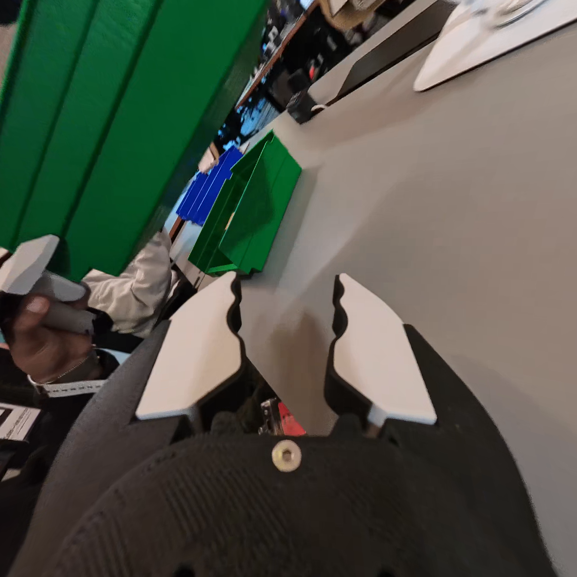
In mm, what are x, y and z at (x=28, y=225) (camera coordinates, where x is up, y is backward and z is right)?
(52, -199, -214)

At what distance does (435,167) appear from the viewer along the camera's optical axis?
0.274 metres

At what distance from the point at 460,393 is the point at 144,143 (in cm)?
24.9

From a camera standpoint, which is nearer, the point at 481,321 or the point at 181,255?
the point at 481,321

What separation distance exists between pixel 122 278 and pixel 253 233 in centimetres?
87.6

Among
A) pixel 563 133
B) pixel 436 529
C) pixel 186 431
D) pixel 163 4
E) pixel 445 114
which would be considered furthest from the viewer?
pixel 445 114

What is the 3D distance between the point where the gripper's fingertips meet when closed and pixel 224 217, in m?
0.563

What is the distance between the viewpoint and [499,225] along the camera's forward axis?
200 mm

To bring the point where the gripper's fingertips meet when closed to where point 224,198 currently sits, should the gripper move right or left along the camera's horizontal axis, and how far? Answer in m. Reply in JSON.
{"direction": "left", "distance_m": 0.172}

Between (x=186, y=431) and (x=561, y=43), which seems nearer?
(x=186, y=431)

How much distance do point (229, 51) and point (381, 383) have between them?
0.238m

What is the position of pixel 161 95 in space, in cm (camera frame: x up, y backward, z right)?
(14.3, -17.9, -9.4)

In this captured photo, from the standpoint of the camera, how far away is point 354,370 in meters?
0.074

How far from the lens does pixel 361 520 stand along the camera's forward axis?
4.2 cm

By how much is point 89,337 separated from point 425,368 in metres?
0.378

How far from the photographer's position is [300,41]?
1837 millimetres

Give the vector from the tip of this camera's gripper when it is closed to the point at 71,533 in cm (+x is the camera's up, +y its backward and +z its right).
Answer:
(-4.9, 10.4, -3.7)

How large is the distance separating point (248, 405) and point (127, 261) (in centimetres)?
33.2

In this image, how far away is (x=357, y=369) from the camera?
0.244 feet

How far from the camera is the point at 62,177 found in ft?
0.618

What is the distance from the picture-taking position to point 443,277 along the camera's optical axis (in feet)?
0.711

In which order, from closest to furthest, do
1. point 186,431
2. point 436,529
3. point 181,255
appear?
1. point 436,529
2. point 186,431
3. point 181,255

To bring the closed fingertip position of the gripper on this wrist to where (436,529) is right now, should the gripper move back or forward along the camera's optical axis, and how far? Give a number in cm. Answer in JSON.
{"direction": "back", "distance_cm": 10.4}

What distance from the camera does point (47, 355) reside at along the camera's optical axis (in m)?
0.252

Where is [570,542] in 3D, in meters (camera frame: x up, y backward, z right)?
(-0.123, -0.118, 0.137)

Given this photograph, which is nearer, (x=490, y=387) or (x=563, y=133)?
(x=490, y=387)

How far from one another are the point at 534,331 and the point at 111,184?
33.0 centimetres
